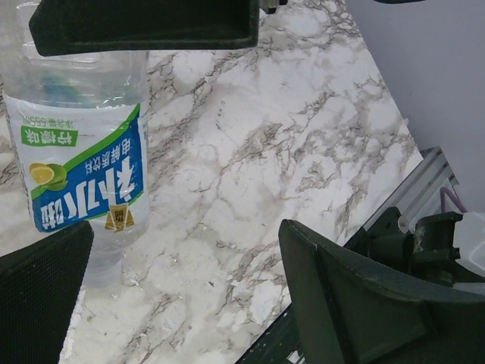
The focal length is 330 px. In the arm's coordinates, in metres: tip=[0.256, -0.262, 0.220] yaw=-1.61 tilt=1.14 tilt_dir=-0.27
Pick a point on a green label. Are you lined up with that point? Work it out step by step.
Green label: at (38, 136)
Where the gripper would land if lowered straight down: (98, 244)
Offset right in the picture ≈ -0.064 m
Offset up in the picture ≈ 0.038 m
Picture right, in the arm's axes = (cos(yaw), sin(yaw)) = (cos(-1.61), sin(-1.61)) = (-0.039, -0.999)
Picture up, in the arm's axes = (-sin(yaw), cos(yaw)) = (0.999, -0.039)
Move = offset right * picture right + offset up * picture up = -0.064 * (-0.039, -0.999) + 0.038 * (0.999, -0.039) = (0.040, 0.062) m
Target = tip + move = (0.256, -0.262) + (0.040, 0.062) = (0.296, -0.200) m
Length of the move = sqrt(0.040^2 + 0.062^2) = 0.074 m
Lined up (within 0.02 m)? 0.074 >= 0.02, so no
